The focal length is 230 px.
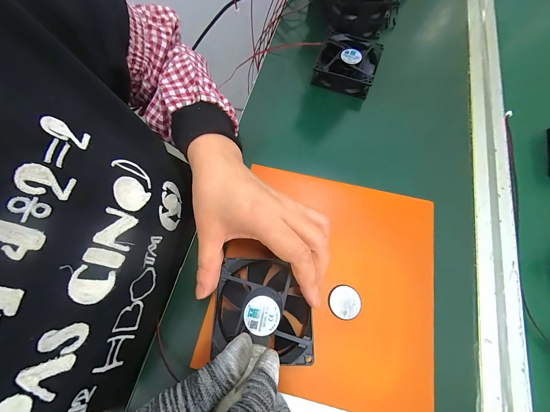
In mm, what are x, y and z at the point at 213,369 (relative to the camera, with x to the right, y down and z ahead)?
(-40, 106, 152)

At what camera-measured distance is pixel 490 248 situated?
0.25 metres

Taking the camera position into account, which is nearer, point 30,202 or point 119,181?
point 30,202

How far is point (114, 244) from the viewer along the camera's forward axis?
0.17m

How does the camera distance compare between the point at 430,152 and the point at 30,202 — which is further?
the point at 430,152

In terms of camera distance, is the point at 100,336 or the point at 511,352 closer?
the point at 100,336

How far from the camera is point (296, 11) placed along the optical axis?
0.40 m

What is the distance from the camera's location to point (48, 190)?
139 millimetres

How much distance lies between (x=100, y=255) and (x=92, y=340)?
0.06 m

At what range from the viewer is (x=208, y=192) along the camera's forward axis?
0.19 meters

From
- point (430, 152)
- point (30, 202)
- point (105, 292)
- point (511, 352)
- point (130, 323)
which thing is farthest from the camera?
point (430, 152)

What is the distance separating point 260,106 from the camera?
2.022ft

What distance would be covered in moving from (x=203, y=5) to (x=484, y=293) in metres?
1.00

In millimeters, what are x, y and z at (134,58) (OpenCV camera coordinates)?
(-142, -149, 237)

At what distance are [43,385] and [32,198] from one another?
0.11 meters

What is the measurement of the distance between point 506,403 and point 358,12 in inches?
18.69

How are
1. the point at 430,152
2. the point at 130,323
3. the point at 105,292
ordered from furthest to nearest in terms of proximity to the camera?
1. the point at 430,152
2. the point at 130,323
3. the point at 105,292

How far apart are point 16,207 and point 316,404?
25.0 cm

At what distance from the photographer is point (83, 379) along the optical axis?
15.2 centimetres

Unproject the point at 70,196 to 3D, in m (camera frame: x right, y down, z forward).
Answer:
(-0.128, -0.006, 0.147)

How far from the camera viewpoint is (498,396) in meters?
0.21

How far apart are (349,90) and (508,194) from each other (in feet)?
0.75

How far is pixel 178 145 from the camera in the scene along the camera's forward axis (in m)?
0.26
